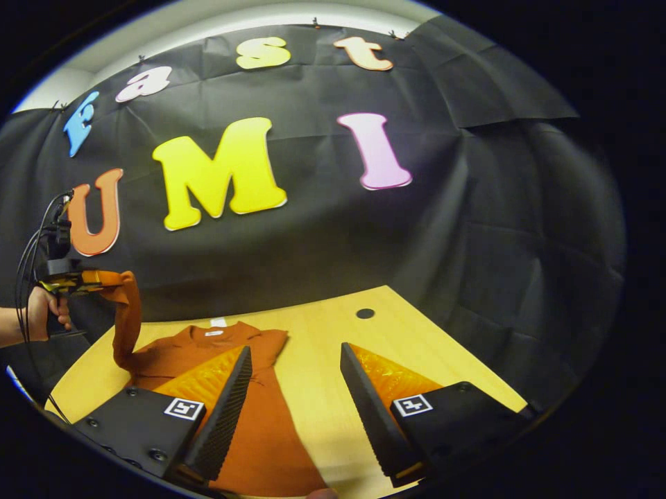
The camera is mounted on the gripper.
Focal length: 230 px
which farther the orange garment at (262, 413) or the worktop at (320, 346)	the worktop
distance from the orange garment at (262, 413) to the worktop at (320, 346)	9 inches
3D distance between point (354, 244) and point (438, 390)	24 inches
